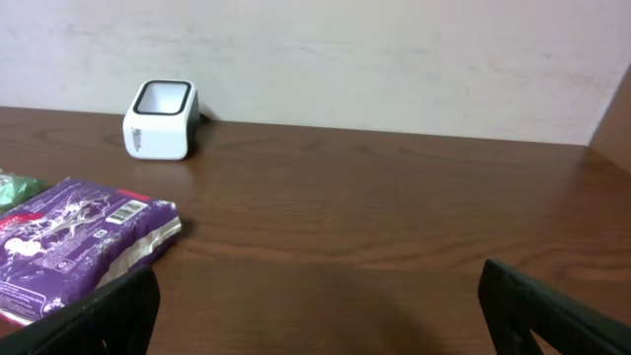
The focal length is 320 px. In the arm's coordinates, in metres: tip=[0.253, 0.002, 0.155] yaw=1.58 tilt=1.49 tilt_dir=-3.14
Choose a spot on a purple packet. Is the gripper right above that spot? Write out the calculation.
Purple packet: pixel (89, 231)
Spot straight below the gripper: below the image
Gap right in the image ≈ -0.176 m
Gap up in the image ≈ 0.133 m
Image right, in the arm's axes = (cos(yaw), sin(yaw)) = (cos(1.58), sin(1.58)) = (-0.009, 1.000)
Image up, in the arm's axes = (-sin(yaw), cos(yaw)) = (-1.000, -0.009)
Move = gap right * image right + gap up * image up = -0.176 * (-0.009, 1.000) + 0.133 * (-1.000, -0.009) = (-0.131, -0.177) m
New position = tip + move = (0.253, 0.002) + (-0.131, -0.177) = (0.122, -0.175) m
Length of the move = sqrt((-0.131)^2 + (-0.177)^2) = 0.220 m
Lined up (within 0.02 m)? 0.220 >= 0.02, so no
